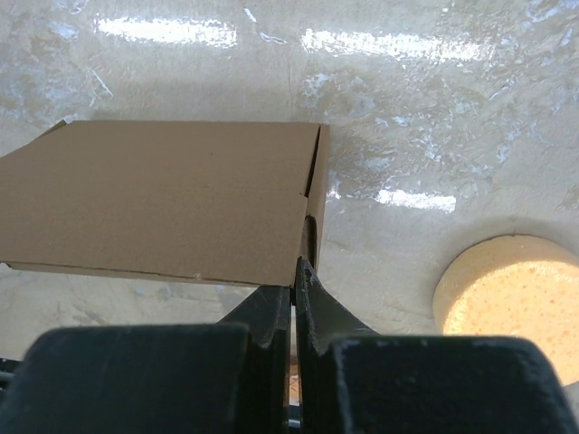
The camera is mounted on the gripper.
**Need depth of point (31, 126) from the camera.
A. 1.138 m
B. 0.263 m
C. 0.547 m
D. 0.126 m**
B

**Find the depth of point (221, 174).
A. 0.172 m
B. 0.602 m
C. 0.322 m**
A

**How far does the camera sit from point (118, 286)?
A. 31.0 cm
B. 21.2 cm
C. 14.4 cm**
A

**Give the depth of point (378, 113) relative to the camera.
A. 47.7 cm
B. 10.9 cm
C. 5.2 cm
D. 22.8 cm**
D

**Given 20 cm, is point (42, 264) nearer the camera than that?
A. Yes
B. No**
A

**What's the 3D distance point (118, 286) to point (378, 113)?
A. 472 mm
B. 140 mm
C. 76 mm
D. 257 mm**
D

